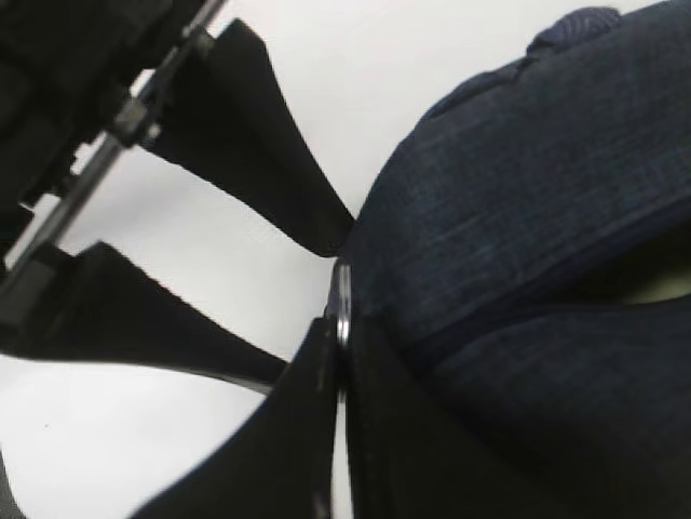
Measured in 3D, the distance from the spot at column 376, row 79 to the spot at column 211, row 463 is 41.0 centimetres.
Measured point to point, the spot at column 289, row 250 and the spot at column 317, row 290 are 3.7 centimetres apart.
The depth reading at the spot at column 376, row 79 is 44.2 centimetres.
